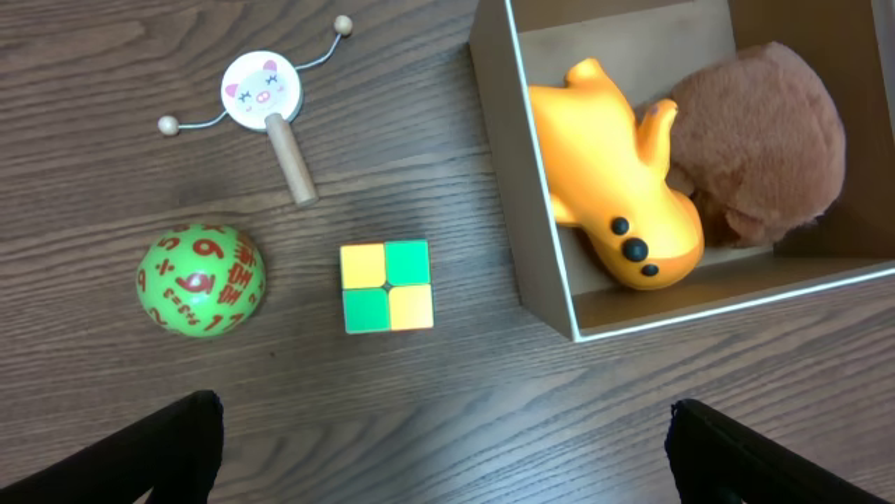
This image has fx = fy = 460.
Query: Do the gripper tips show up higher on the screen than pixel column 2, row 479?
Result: yes
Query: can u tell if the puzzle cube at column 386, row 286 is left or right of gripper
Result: left
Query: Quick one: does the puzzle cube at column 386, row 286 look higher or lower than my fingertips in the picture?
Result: higher
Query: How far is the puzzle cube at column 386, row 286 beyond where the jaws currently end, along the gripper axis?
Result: 14.9cm
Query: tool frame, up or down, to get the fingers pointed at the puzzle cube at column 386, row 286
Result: down
